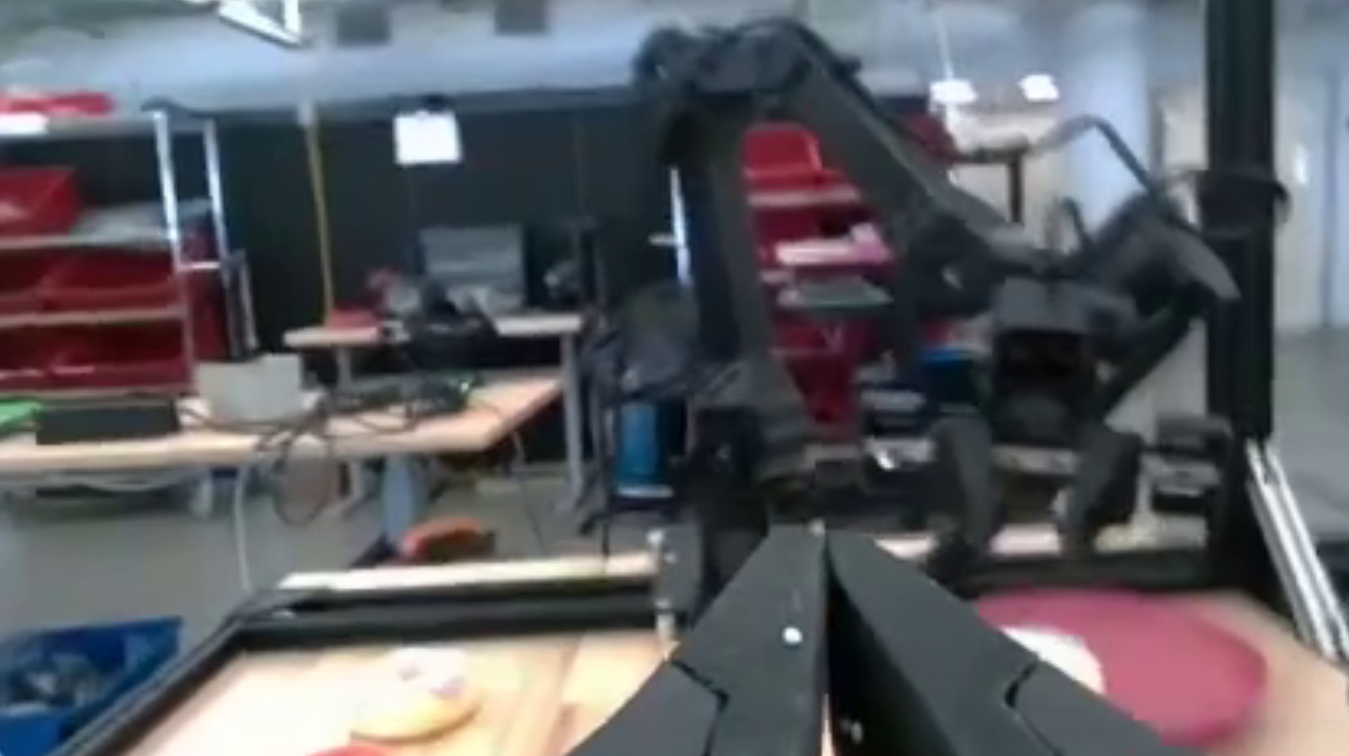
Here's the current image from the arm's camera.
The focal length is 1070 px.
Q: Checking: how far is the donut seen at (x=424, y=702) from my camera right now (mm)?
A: 604mm
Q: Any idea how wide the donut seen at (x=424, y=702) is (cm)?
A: 6cm
